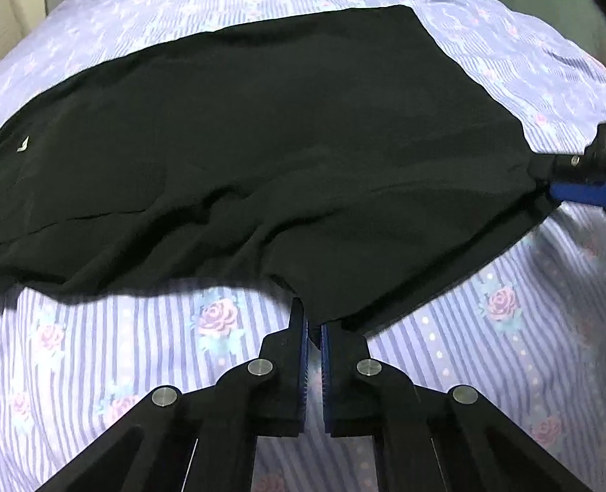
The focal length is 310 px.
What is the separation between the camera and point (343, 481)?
9.5cm

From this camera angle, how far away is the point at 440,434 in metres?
0.063

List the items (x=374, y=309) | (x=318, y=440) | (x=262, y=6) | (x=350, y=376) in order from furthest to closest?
(x=262, y=6) > (x=374, y=309) > (x=318, y=440) > (x=350, y=376)

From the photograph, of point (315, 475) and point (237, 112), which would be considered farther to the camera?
point (237, 112)

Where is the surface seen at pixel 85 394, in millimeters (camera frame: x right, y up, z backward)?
(-103, -71, -107)

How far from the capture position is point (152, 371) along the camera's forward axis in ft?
0.388

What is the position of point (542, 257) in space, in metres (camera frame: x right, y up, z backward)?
(0.142, -0.009, -0.144)

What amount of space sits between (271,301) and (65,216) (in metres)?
0.138

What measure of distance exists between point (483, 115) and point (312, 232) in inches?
7.00

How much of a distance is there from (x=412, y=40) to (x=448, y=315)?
0.270 meters

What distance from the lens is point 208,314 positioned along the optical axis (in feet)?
0.446

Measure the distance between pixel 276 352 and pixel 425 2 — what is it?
0.544 meters

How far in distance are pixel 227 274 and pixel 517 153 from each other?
0.213m

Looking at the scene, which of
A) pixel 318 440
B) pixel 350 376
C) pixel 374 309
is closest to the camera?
pixel 350 376

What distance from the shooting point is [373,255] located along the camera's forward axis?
0.456 feet

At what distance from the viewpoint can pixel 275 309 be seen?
13.8 cm

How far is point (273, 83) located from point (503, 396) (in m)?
0.241

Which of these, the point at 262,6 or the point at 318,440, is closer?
the point at 318,440

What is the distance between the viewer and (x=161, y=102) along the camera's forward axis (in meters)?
0.202

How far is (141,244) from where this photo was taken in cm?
14.2

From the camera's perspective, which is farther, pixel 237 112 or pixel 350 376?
pixel 237 112

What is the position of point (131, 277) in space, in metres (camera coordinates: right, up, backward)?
(-0.088, -0.017, -0.141)

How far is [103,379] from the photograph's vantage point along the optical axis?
11.2cm
